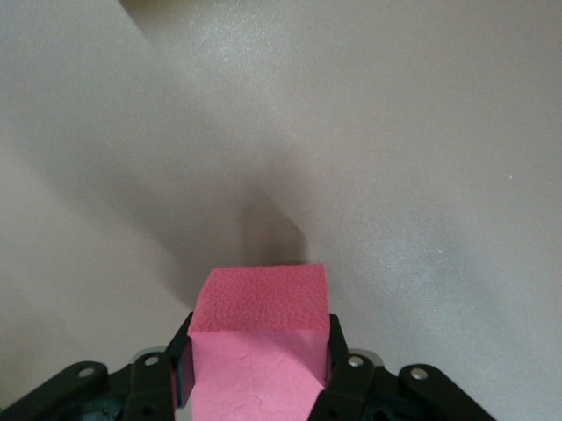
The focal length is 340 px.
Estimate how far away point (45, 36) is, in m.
0.175
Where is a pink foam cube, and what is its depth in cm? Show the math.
Pixel: (260, 326)
Opposite edges: (192, 342), (327, 342)
Span in the image = 327 - 192 = 135 px
Physical span ≈ 5.1 cm
Distance = focal length · physical span / span in the image = 340 · 5.1 / 135 = 12.8 cm
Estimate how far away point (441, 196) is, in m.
0.193
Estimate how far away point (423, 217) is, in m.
0.196
